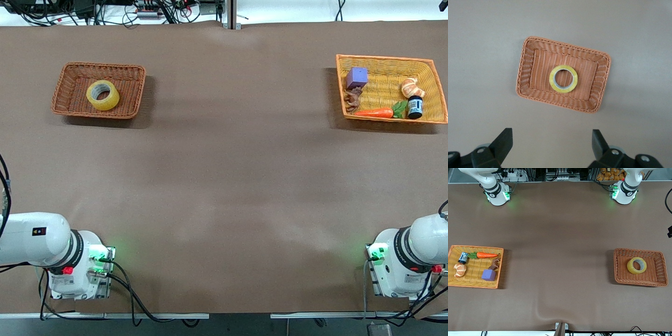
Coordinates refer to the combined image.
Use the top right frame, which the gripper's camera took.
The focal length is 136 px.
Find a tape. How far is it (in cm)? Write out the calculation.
Position in the image: (552, 79)
Endpoints: (549, 79), (577, 79)
Span in the image = 577 - 549 = 28 px
Physical span ≈ 11.4 cm
Distance from the camera = focal length × physical span / span in the image = 136 × 11.4 / 28 = 55.4 cm
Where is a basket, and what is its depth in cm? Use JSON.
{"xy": [524, 71], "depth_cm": 55.7}
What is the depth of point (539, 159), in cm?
64.5
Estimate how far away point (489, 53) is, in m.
0.591
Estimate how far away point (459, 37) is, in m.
0.588
